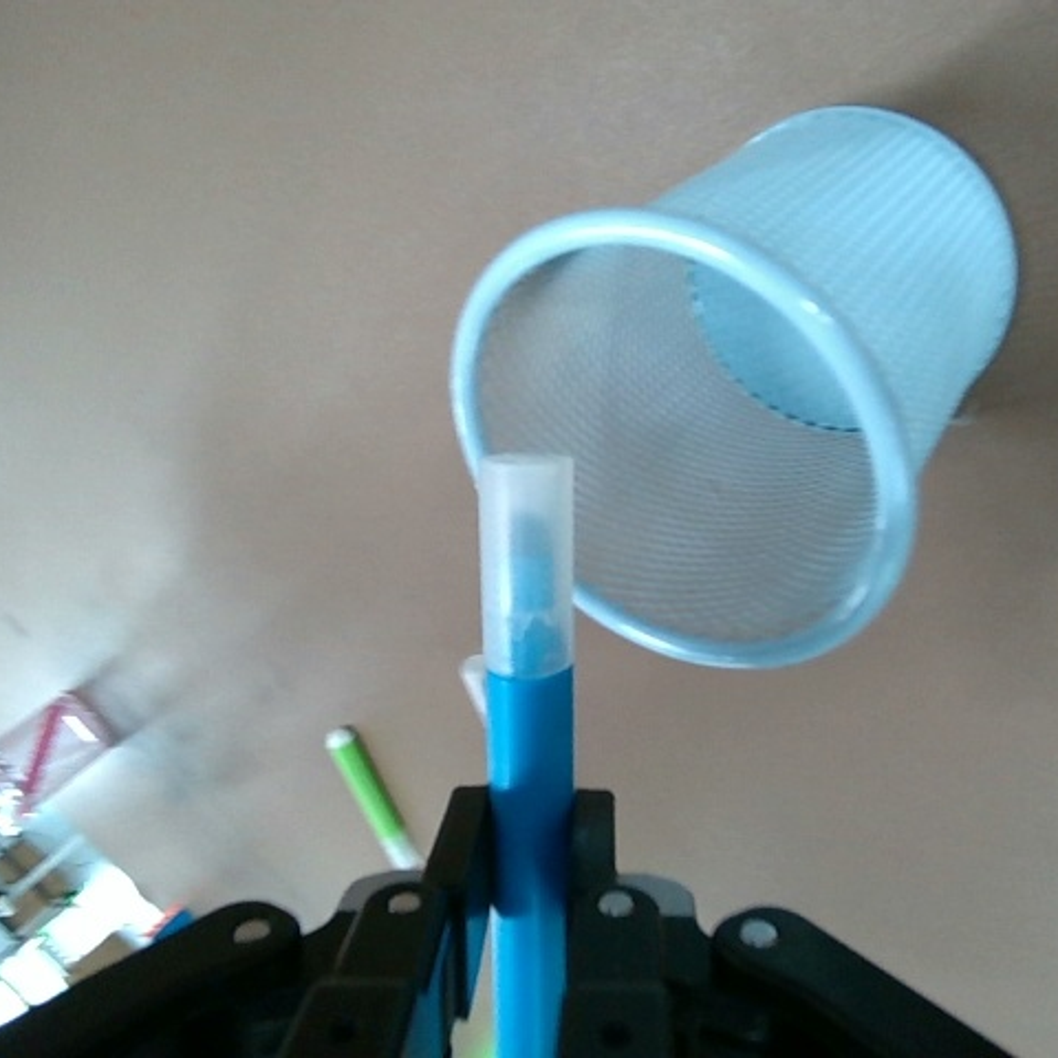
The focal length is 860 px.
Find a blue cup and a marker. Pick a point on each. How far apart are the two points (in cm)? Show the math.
Blue cup: at (887, 254), depth ≈ 14.5 cm
Marker: at (532, 728), depth ≈ 14.1 cm
Offset in the image plane ≈ 10.0 cm
Depth offset = 14.5 − 14.1 = 0.4 cm
Total distance = √(offset in the image plane² + depth offset²) = √(10.0² + 0.4²) = 10.0 cm
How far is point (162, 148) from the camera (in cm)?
32.9
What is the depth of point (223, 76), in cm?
29.0
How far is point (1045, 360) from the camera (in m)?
0.201
